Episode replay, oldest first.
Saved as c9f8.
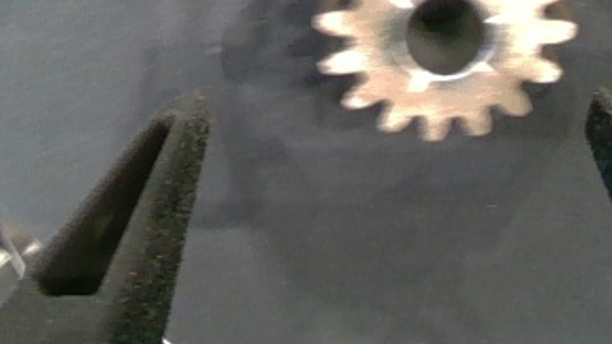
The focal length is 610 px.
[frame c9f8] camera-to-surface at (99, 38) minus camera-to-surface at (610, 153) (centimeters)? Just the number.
2.1
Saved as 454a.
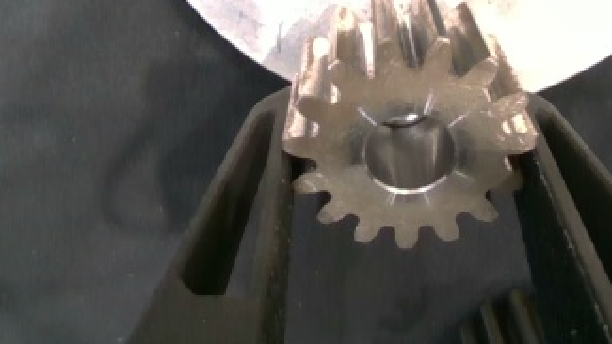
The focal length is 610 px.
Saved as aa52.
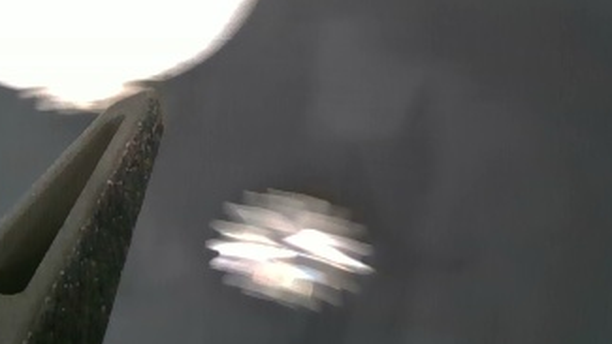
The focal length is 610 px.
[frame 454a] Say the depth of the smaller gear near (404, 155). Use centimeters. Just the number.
10.3
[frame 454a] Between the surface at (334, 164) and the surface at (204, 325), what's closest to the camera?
surface at (204, 325)
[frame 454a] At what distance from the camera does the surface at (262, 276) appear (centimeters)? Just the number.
8.0
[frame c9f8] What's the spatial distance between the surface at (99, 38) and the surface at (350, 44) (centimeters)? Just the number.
6.0
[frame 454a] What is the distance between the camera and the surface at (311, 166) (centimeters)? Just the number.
10.2
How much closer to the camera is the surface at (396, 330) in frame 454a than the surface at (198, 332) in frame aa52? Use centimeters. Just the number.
10.0
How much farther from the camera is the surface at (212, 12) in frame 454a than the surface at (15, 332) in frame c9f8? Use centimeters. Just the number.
6.2
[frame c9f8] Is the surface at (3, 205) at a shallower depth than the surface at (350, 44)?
No
